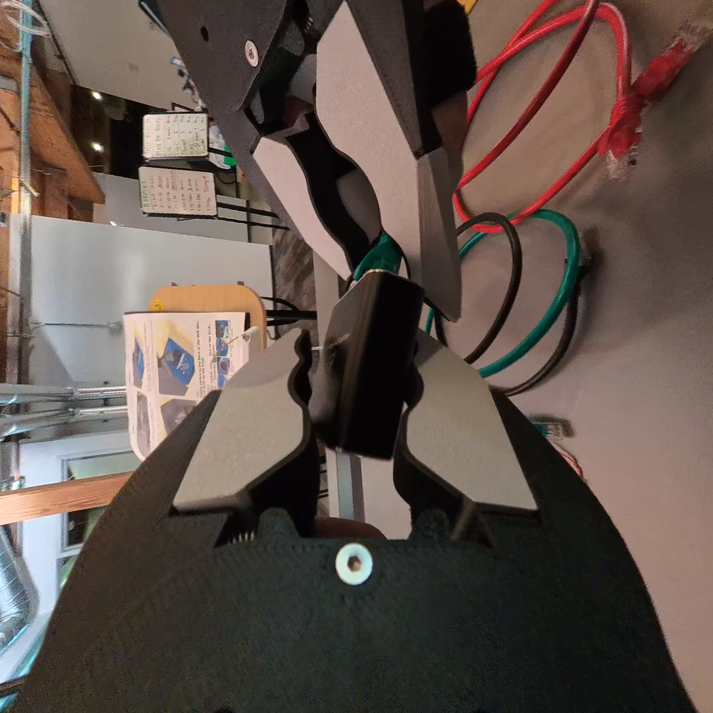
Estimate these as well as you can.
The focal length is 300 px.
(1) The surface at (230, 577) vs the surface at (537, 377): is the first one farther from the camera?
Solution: No.
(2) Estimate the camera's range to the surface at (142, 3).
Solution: ~1609 millimeters.
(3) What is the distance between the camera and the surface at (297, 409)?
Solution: ~84 millimeters.
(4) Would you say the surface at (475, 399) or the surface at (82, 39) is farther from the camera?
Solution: The surface at (82, 39).
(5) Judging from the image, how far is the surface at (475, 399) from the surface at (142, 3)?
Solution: ~2716 millimeters.
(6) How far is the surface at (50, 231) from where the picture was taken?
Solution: ~3704 millimeters.
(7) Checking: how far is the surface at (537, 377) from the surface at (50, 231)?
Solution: ~5475 millimeters.
